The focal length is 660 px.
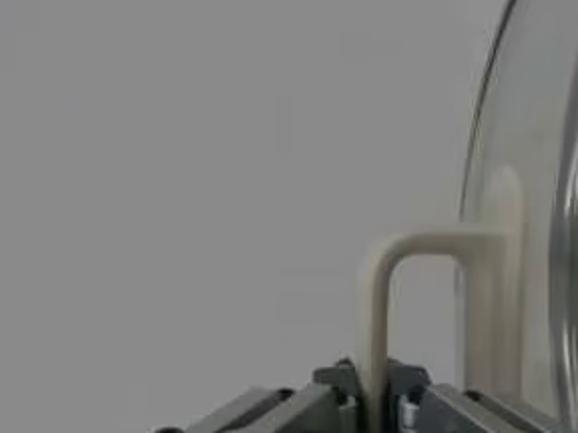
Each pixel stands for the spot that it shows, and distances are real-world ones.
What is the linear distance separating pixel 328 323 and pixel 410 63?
0.644ft

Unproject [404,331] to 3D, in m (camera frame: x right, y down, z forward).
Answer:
(0.085, 0.084, 0.480)

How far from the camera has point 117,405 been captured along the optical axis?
0.495m

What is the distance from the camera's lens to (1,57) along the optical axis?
0.487m

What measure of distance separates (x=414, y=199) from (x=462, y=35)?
0.398ft

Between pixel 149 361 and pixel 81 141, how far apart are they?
16.7 cm

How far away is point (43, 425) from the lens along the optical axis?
19.70 inches

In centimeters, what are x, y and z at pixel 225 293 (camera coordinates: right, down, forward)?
(-4.5, 5.6, 48.5)

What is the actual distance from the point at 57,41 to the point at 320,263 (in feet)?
0.808

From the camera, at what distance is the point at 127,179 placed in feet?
1.597

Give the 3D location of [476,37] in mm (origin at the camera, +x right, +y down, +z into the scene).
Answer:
(133, -127, 457)

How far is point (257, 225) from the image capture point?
48.1cm

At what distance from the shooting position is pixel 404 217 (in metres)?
0.472

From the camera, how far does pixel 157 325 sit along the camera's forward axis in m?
0.491

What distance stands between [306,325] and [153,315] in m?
0.111

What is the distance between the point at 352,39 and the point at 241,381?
26.0cm

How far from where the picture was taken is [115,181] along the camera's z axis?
487 mm

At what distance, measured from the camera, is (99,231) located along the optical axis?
49.0cm
